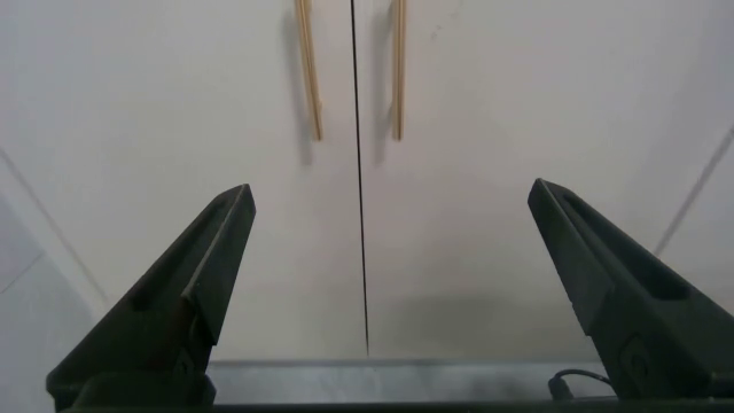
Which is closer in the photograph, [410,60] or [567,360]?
[410,60]

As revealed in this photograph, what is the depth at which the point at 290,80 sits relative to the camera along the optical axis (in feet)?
1.201

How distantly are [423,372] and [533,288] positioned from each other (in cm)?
35.2

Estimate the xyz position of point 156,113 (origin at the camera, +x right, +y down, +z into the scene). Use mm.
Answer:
(-219, -104, 390)

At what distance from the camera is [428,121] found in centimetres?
39.3

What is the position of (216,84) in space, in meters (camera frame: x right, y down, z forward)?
(-0.148, -0.126, 0.370)

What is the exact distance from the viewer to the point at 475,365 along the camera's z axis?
0.812 meters

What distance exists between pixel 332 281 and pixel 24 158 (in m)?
0.406

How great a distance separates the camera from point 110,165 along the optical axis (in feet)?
1.424

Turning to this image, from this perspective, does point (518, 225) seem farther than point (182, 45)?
Yes

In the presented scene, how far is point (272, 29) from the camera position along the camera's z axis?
13.24 inches

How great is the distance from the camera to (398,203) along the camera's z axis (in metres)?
0.466

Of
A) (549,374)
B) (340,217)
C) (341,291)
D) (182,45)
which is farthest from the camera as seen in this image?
(549,374)

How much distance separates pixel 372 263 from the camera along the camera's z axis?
0.538 meters

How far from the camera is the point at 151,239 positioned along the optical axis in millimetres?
510

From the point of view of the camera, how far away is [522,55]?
13.73 inches

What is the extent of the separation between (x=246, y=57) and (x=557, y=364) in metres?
0.842

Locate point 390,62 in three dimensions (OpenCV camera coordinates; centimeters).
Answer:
(2.3, -14.1, 35.4)

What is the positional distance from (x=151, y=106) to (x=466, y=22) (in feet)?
1.052

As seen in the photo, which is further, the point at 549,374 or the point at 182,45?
the point at 549,374

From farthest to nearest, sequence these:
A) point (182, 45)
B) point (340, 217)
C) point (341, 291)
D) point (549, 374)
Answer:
point (549, 374) → point (341, 291) → point (340, 217) → point (182, 45)

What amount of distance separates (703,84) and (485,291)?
0.361 metres

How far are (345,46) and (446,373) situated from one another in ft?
2.308
